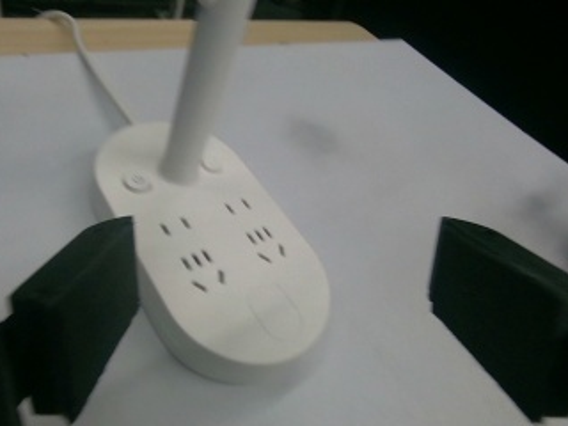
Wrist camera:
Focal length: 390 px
Input: How far do you reckon the stem at (197, 98) is from pixel (402, 217)?
Options: 0.09 meters | 0.14 meters | 0.23 meters
Output: 0.23 meters
Input: Give me the range from the camera to the stem at (197, 98).
Options: 0.36 meters | 0.10 meters | 0.19 meters
Output: 0.19 meters
Input: Estimate how far pixel (96, 32) lies from pixel (352, 341) in the physical scene.
Options: 0.23 meters | 0.08 meters | 0.13 meters | 0.39 meters
Output: 0.39 meters
Input: What's nearer the camera in this picture, pixel (526, 293) or pixel (96, 32)?
Options: pixel (526, 293) | pixel (96, 32)
Output: pixel (526, 293)
Input: Estimate the distance between the camera and pixel (352, 341).
Options: 0.16 meters | 0.40 meters | 0.25 meters | 0.63 meters
Output: 0.25 meters
Input: Which of pixel (23, 192) and pixel (252, 160) is at the greater distance from the camera?
Options: pixel (252, 160) | pixel (23, 192)
Output: pixel (252, 160)
